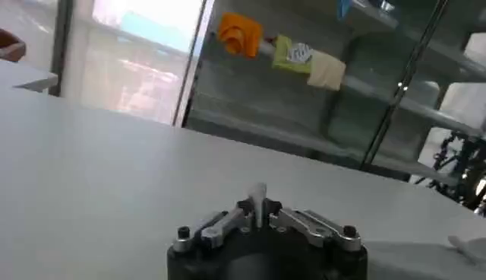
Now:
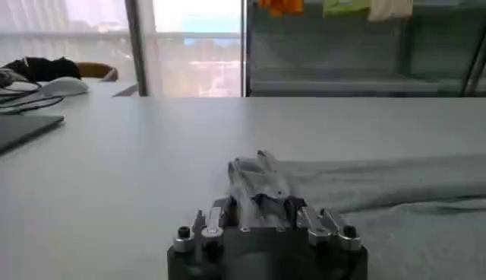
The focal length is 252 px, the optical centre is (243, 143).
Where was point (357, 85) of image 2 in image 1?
[287, 136]
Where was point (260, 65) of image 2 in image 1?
[200, 91]
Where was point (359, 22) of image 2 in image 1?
[297, 81]
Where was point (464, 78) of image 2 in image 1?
[365, 151]
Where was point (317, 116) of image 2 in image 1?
[262, 171]
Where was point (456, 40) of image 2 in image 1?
[364, 120]
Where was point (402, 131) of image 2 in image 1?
[336, 204]
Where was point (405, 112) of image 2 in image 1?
[334, 182]
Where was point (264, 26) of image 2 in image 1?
[214, 55]
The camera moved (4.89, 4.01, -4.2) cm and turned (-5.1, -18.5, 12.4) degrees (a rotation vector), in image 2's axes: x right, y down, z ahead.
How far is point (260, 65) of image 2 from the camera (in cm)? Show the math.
Same point in image 1: (200, 91)
Lens distortion: small
Corrected for the turn = (200, 91) rotated by (5.1, 18.5, -12.4) degrees = (269, 70)
Parallax in x = 269 - 260 = 9 px, too small to triangulate
Estimated depth ~ 147.4 cm
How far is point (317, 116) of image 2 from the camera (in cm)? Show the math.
Same point in image 1: (262, 171)
Lens distortion: small
Corrected for the turn = (262, 171) rotated by (5.1, 18.5, -12.4) degrees = (352, 135)
Parallax in x = 352 - 317 = 35 px
Pixels from centre = 352 - 243 = 109 px
Depth = (focal length * move right - pixels from centre * move ahead) / parallax = (252 * 4.89 - 109 * (-4.2)) / 35 = (1232.28 - (-457.8)) / 35 = 1690.08 / 35 = 48.3 cm
